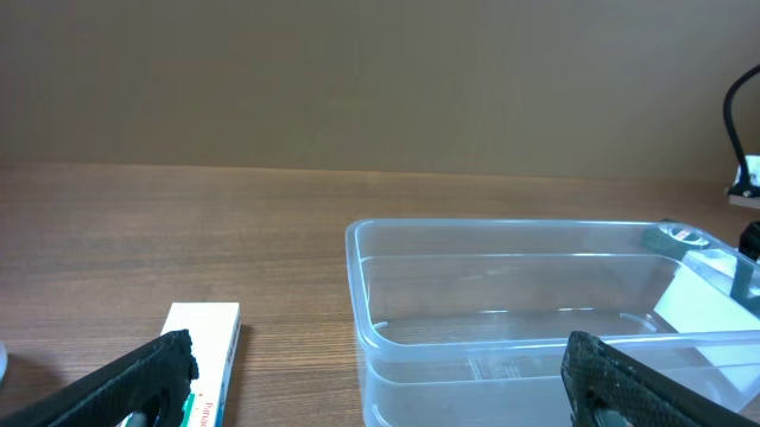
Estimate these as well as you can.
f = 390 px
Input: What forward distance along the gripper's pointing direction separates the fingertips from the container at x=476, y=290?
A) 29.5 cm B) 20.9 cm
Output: B) 20.9 cm
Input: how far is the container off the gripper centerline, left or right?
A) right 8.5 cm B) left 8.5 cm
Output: A) right 8.5 cm
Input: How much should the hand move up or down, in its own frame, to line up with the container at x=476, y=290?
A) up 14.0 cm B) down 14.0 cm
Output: B) down 14.0 cm
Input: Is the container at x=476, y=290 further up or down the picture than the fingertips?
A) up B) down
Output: A) up
